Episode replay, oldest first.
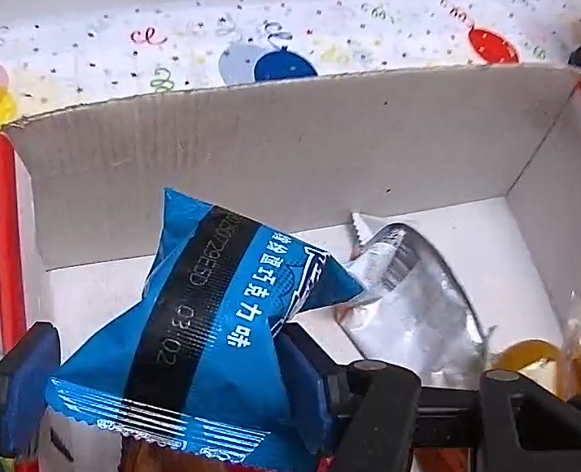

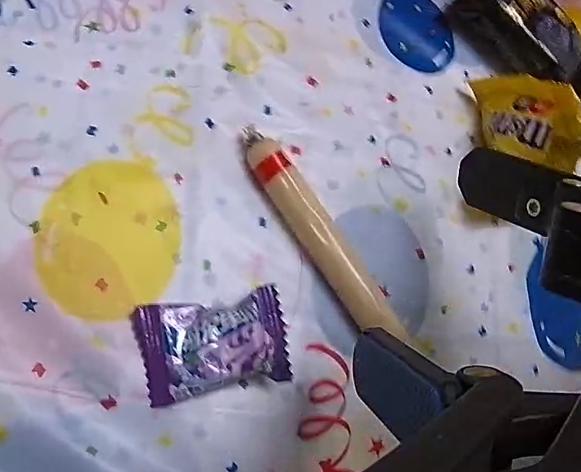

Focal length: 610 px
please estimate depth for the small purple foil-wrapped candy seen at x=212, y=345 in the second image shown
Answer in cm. 17.0 centimetres
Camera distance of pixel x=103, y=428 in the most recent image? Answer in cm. 15.7 centimetres
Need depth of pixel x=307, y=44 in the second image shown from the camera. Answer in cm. 22.4 centimetres
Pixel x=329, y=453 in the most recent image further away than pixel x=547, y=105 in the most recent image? no
